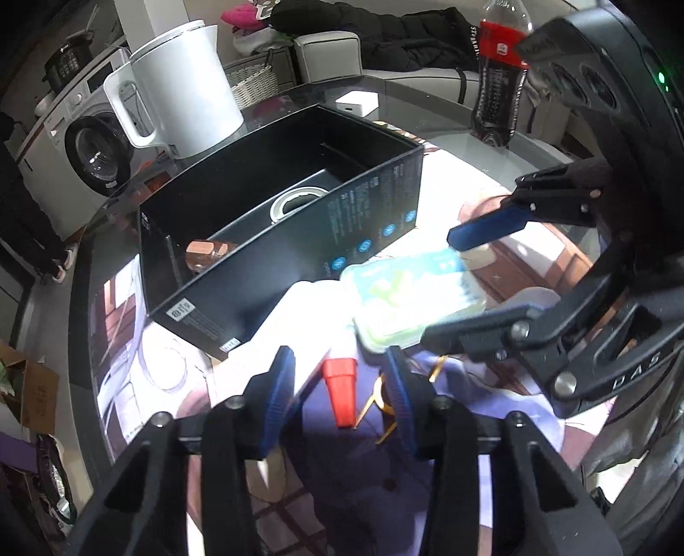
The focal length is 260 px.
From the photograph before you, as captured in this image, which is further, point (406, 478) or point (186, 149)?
point (186, 149)

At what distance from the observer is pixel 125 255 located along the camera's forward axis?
0.238 m

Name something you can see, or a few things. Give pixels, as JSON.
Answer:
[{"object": "white ring", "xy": [295, 204]}, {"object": "soda bottle", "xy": [498, 81]}]

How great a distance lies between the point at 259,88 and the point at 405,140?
90.8 centimetres

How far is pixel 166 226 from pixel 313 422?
0.615ft

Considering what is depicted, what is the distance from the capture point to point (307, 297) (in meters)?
0.146

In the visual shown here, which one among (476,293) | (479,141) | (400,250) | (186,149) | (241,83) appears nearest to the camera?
(476,293)

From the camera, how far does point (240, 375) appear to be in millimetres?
154

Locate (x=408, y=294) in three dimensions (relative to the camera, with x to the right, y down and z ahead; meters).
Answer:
(0.037, 0.006, 0.140)

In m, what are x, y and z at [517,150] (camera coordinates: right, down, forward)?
(0.232, -0.175, 0.252)

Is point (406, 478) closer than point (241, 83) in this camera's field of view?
Yes

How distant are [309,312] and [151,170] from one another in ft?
1.516

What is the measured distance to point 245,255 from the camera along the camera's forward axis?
11.4 centimetres

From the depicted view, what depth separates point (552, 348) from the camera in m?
0.062

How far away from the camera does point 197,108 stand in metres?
0.291

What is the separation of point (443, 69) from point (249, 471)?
1.234 metres

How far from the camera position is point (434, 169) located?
0.235 m

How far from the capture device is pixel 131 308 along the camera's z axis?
194 mm
